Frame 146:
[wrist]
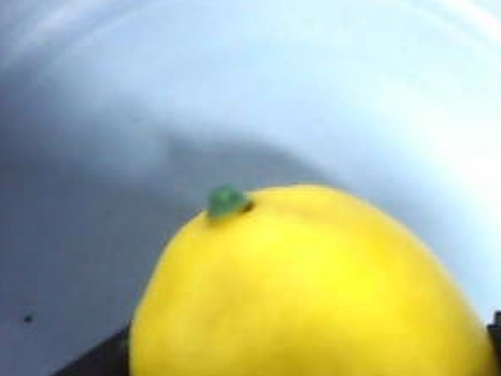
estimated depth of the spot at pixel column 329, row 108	0.20 meters.
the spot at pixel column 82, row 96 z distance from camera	0.19 meters.
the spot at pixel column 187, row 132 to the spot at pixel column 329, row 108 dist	0.04 meters.
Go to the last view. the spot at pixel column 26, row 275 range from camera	0.18 meters.
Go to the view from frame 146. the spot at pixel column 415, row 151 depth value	0.20 meters.
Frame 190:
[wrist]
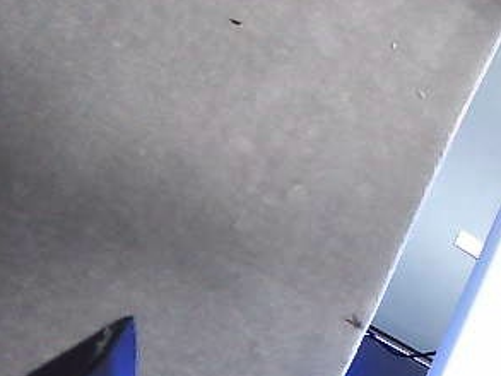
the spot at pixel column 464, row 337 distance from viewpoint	0.37 meters.
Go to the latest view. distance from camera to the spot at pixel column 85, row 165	0.37 meters.
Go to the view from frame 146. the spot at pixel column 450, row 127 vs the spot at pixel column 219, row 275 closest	The spot at pixel column 219, row 275.
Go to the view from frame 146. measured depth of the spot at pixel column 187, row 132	0.20 meters.
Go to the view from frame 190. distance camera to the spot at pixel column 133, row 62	0.39 meters.
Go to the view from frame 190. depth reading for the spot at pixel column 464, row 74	0.41 meters.
